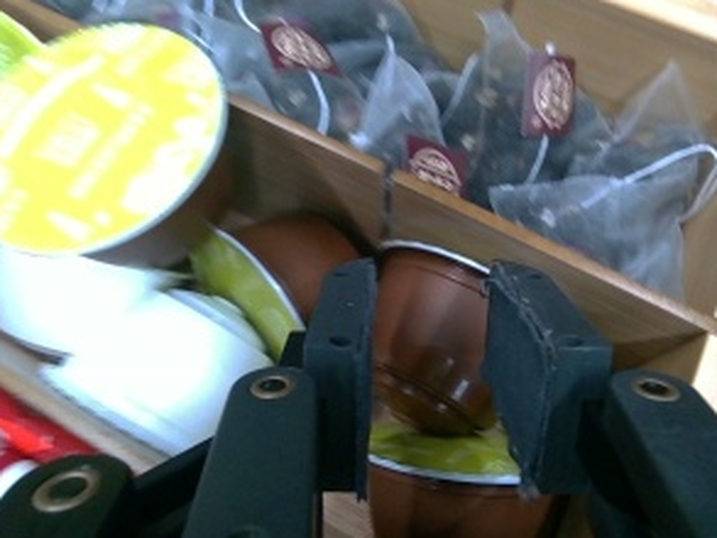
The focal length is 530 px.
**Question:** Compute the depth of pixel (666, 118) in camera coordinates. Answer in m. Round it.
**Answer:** ~0.13 m.

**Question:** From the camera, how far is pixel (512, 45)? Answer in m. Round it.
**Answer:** ~0.13 m.

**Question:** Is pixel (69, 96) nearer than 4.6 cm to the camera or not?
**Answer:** No.

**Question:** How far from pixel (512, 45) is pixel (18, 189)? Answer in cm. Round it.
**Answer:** ~11 cm.

